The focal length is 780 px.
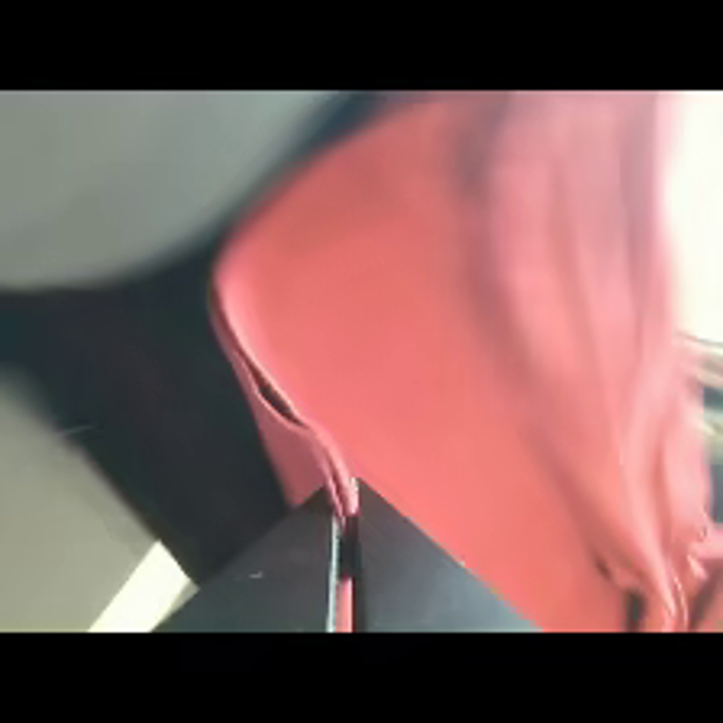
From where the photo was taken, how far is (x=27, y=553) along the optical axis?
188 mm

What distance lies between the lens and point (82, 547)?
0.198 metres

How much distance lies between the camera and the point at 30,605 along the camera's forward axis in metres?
0.191

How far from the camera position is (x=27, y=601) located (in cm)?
19.1

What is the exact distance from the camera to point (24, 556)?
0.188m

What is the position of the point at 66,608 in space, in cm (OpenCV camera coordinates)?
(-6.9, 6.0, 19.9)

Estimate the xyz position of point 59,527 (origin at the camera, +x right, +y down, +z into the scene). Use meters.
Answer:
(-0.069, 0.038, 0.192)

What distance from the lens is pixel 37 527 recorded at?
18.8 centimetres

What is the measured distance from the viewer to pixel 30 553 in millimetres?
188

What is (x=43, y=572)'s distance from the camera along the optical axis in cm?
19.2

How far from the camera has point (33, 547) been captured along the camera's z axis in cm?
18.9
